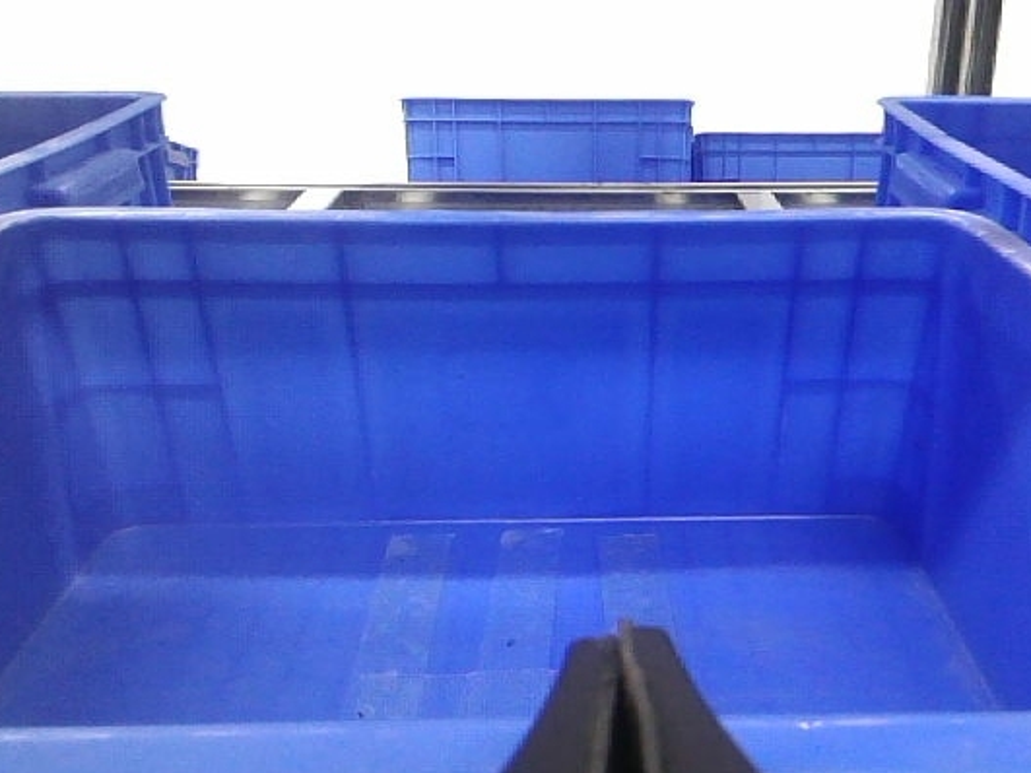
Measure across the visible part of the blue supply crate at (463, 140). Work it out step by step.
Real span ≈ 43.6 cm
Edge pixels: (408, 140), (690, 140)
Span in the image = 690 - 408 = 282 px
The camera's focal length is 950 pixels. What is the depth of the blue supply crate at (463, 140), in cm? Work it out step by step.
Distance from the camera = focal length × real span / span in the image = 950 × 43.6 / 282 = 146.9 cm
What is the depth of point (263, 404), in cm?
45.4
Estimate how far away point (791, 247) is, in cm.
43.0
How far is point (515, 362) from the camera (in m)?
0.448
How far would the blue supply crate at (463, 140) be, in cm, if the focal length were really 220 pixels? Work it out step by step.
Distance from the camera = focal length × real span / span in the image = 220 × 43.6 / 282 = 34.0 cm
